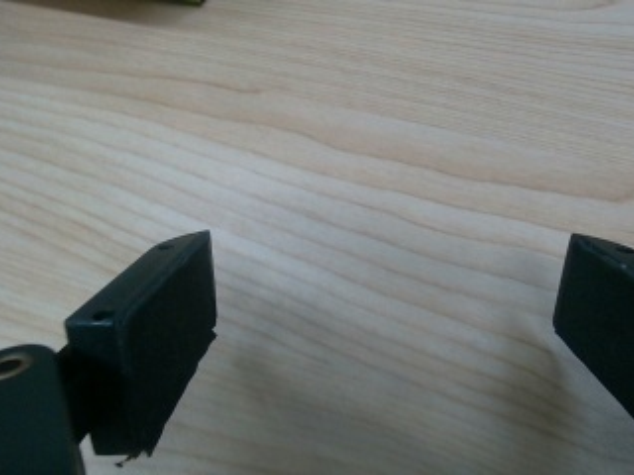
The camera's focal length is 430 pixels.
> How far back is the surface at x=565, y=66 relative to the surface at x=266, y=343, as seen by the camera? Use a full sentence.
The distance from the camera to the surface at x=565, y=66 exceeds that to the surface at x=266, y=343 by 4 cm.
> What's the camera's distance to the surface at x=341, y=139? Use a full sentence.
Along the camera's viewing axis, the surface at x=341, y=139 is 14 cm out.
> Give me the depth of the surface at x=363, y=66. Use a full sentence.
In camera coordinates, the surface at x=363, y=66 has a depth of 16 cm.
> how far is it the surface at x=266, y=343 to the surface at x=565, y=66
Use a full sentence.
Measured in 3D, the distance from the surface at x=266, y=343 to the surface at x=565, y=66 is 15 cm.
> From the camera, how far is the surface at x=74, y=119? Use a full sentence.
Along the camera's viewing axis, the surface at x=74, y=119 is 16 cm out.
